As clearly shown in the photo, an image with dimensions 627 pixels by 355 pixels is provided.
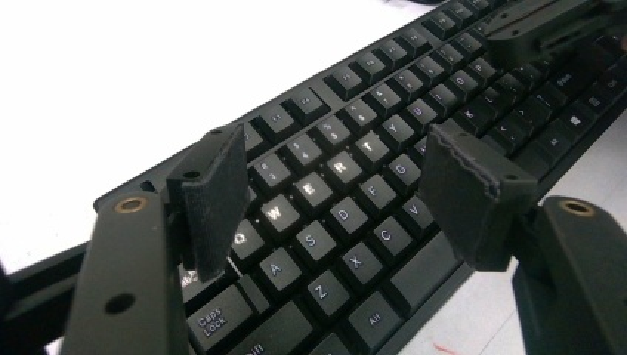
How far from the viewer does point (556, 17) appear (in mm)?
143

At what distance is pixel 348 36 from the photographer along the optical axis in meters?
0.223

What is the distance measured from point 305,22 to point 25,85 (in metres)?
0.172

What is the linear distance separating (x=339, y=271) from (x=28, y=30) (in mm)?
234

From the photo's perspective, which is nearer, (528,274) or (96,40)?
(528,274)

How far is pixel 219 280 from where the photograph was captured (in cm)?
12.8

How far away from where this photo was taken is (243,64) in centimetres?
20.0

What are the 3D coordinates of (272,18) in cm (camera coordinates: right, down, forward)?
(-2.7, -11.1, 22.3)

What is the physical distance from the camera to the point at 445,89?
0.179 meters

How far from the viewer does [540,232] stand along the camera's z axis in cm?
6.6

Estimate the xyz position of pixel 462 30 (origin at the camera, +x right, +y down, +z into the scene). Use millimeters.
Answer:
(98, -96, 208)

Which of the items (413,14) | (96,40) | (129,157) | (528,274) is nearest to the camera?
(528,274)

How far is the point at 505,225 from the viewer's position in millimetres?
76

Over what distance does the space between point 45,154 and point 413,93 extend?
194 mm

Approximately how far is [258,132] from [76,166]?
92mm

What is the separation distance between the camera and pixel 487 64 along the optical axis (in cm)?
19.2

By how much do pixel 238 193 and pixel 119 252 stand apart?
45 mm

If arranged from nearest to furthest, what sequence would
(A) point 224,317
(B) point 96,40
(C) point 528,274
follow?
(C) point 528,274 < (A) point 224,317 < (B) point 96,40

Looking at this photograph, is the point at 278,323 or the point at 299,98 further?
the point at 299,98

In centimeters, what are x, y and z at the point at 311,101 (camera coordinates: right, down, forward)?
(0.0, -3.9, 16.7)

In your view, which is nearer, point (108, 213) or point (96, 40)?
point (108, 213)

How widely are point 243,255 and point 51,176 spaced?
0.107m

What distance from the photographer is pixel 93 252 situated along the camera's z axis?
6.1cm
